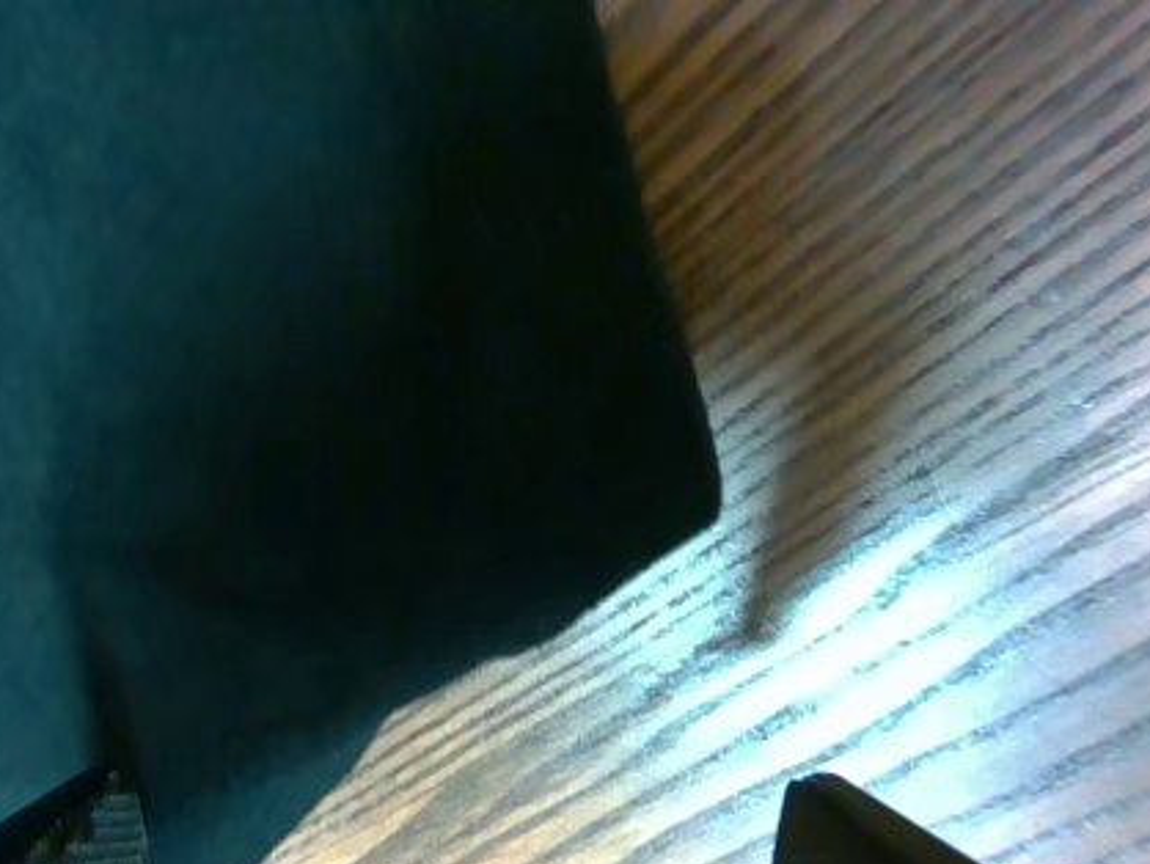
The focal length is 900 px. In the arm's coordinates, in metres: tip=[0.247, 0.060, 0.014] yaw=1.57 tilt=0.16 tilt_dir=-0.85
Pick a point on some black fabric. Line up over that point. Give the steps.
Black fabric: at (218, 334)
Going straight down, the gripper lands at: (480, 663)
Error right in the image ≈ -0.029 m
Error up in the image ≈ 0.044 m
Image right, in the arm's axes = (cos(yaw), sin(yaw)) = (cos(1.57), sin(1.57)) = (0.001, 1.000)
Image up, in the arm's axes = (-sin(yaw), cos(yaw)) = (-1.000, 0.001)
Move = error right · image right + error up · image up = -0.029 · (0.001, 1.000) + 0.044 · (-1.000, 0.001) = (-0.044, -0.029) m
Target = tip + move = (0.247, 0.060) + (-0.044, -0.029) = (0.203, 0.031) m
Length of the move = √((-0.044)² + (-0.029)²) = 0.053 m
Lined up before the move (within 0.02 m)? 0.053 ≥ 0.02, so no
